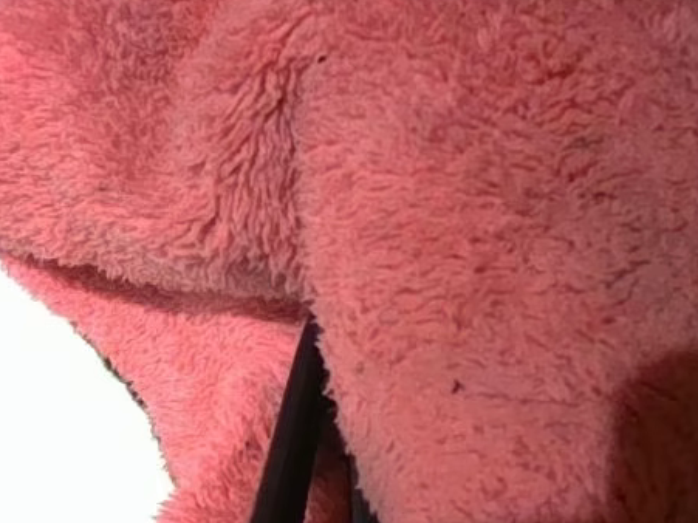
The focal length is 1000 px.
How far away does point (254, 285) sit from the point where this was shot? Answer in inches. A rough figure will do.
4 in
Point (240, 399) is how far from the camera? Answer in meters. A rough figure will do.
0.12 m
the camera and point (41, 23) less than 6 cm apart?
no
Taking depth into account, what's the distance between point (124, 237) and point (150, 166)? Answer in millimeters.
8 mm
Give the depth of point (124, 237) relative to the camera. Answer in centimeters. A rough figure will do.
11 cm
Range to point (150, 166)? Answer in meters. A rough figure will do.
0.10 m
